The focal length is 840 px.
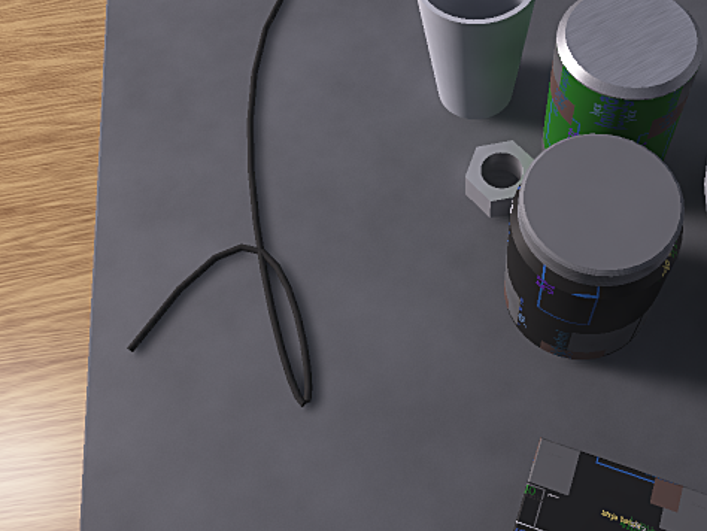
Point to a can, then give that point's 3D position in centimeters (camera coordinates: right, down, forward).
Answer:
(622, 67), at (13.4, -9.8, 40.3)

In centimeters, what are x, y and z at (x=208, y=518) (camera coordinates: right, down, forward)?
(-7.4, 12.9, 44.8)

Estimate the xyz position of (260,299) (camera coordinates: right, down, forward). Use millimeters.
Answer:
(-54, 19, 497)

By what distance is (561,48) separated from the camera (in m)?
0.415

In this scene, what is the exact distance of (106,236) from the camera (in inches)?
20.76

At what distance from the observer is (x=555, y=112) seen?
45.2 cm

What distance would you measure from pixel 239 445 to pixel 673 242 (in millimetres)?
248

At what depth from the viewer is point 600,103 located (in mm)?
410

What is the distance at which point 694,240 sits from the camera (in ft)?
1.566

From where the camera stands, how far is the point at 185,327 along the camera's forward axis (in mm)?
495

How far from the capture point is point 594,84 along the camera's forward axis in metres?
0.404

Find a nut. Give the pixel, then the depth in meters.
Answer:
(492, 163), 0.505 meters

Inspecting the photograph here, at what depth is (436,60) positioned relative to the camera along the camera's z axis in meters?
0.489
